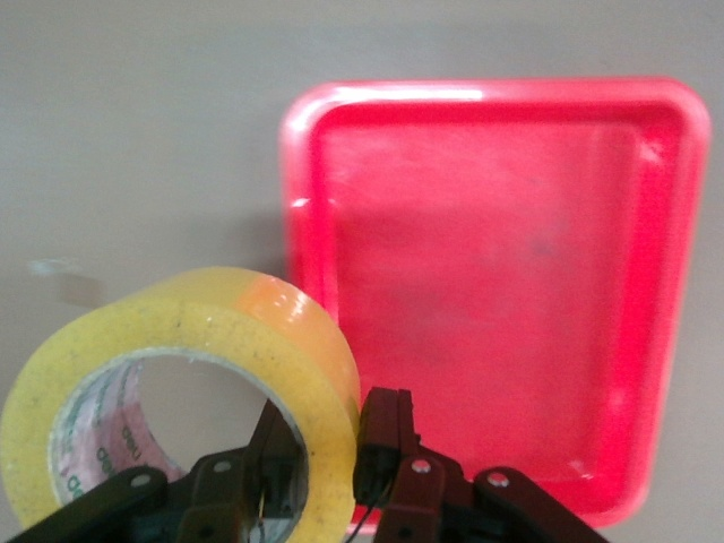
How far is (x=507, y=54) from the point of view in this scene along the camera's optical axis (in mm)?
286

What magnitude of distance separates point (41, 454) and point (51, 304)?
0.250m

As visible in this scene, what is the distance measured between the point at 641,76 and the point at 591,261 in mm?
128

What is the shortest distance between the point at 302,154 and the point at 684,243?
0.849 feet

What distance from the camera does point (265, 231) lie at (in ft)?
1.031

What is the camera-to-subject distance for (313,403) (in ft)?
0.399

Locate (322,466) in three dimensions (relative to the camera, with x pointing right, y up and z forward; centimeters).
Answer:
(-1.2, -5.5, 12.4)

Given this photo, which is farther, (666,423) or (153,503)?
(666,423)

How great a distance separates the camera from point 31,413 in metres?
0.122

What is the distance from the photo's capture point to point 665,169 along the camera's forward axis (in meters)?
0.288

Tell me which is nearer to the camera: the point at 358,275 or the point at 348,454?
the point at 348,454

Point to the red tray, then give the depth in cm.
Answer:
[498,273], 32.2 cm

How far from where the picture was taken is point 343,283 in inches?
12.70

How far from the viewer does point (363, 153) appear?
0.299 m

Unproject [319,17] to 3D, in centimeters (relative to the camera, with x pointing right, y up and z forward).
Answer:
(-2.9, 16.5, 28.0)

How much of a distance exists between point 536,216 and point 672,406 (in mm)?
200

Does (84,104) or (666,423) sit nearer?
(84,104)

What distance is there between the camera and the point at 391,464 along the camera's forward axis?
116mm
